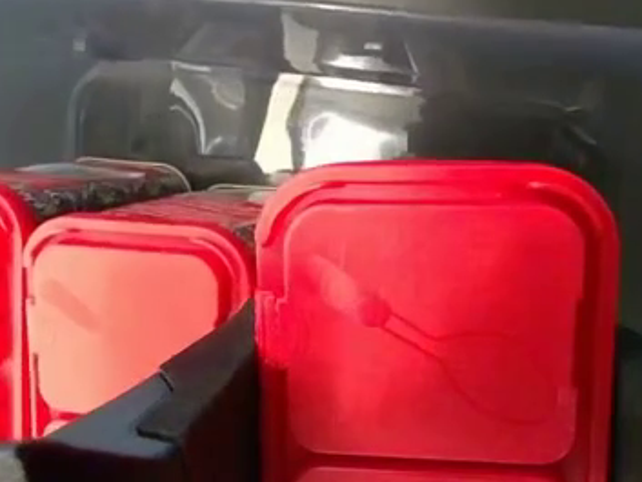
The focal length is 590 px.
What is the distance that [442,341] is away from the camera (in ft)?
0.25

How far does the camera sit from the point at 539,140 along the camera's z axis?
0.548 ft

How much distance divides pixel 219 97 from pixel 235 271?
0.10 meters

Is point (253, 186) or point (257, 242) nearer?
point (257, 242)

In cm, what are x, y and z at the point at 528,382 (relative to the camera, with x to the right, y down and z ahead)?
(2.7, 1.8, 7.6)

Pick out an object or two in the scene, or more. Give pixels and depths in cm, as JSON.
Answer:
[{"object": "red square-topped spice container", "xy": [431, 319], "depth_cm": 7.7}]

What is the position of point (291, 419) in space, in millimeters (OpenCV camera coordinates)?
(-4, 24, 81)

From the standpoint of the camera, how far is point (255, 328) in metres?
0.08

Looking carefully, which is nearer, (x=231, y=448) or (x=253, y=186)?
(x=231, y=448)

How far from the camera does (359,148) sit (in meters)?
0.18

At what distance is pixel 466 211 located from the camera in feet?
0.25

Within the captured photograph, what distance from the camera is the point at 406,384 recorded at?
78mm

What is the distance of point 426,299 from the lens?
7.7 cm

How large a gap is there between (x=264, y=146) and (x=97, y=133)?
0.06 m

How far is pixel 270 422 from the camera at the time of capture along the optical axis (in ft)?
0.27

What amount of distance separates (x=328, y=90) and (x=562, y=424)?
0.417 feet

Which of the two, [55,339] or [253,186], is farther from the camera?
[253,186]

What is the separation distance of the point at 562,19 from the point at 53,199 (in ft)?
0.46
